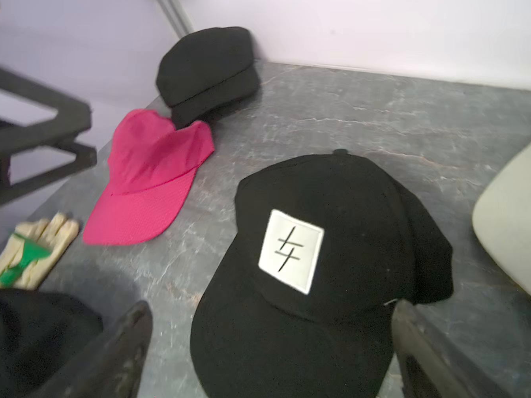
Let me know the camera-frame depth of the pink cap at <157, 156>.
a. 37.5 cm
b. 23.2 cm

a.

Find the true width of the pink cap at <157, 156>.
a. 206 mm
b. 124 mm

b.

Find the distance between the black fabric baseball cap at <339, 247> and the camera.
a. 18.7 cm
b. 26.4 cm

a.

